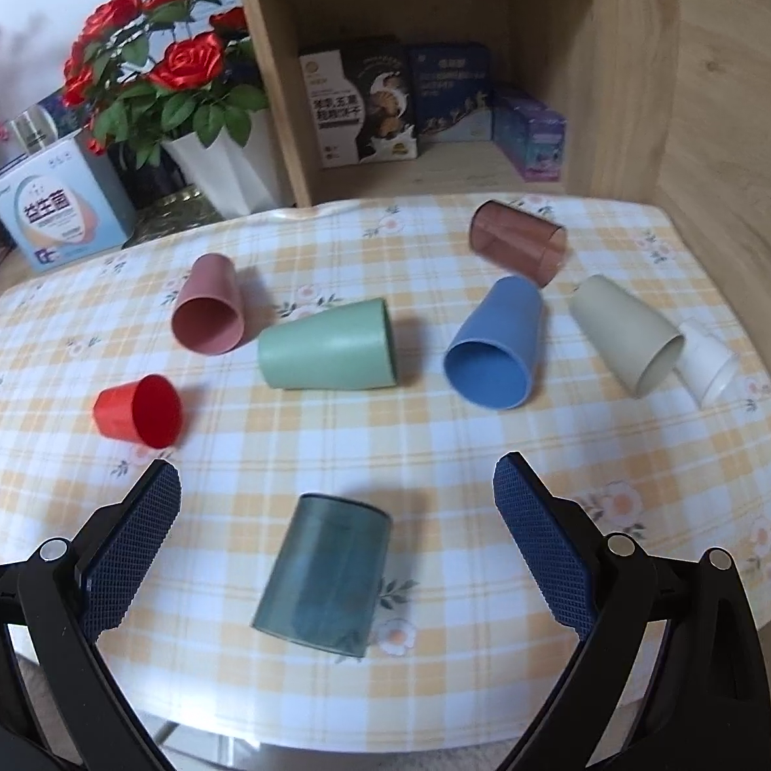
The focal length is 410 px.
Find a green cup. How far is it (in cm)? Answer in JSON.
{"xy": [341, 347], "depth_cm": 30.0}
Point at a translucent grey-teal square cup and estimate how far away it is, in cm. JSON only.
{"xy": [319, 597], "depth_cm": 19.4}
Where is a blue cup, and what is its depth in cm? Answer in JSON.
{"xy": [490, 361], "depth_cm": 32.0}
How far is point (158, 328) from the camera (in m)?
0.44
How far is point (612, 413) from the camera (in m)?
0.28
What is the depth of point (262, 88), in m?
0.39
